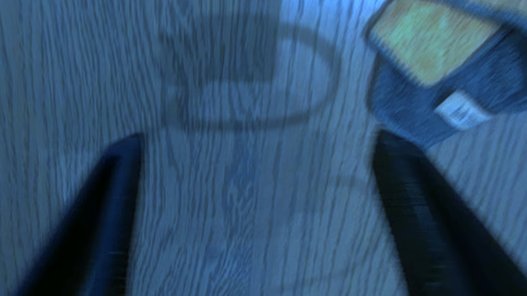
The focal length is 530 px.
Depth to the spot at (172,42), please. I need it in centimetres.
30.5 cm.
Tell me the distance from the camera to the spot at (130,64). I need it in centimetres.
30.8 cm.
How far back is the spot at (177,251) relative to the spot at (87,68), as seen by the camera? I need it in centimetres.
5.1 cm.
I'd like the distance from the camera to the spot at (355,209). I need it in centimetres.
35.0 cm.
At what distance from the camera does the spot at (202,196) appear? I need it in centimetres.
34.3 cm.
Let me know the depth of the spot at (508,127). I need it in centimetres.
33.2 cm.
